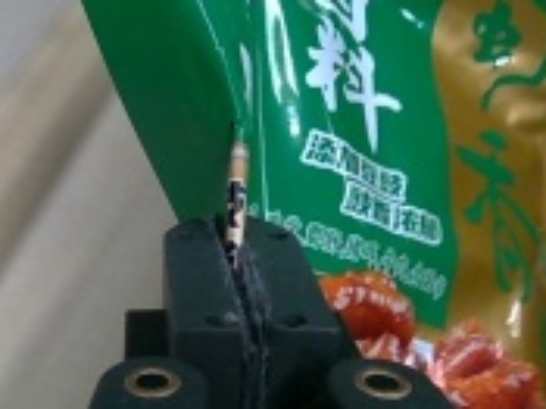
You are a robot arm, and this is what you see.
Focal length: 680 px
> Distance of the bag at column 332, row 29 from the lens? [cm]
13.3 cm
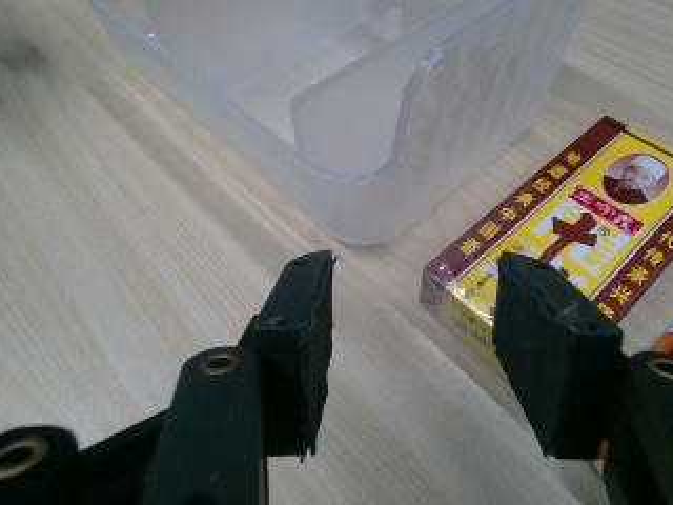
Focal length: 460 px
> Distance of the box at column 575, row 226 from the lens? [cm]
16.4 cm
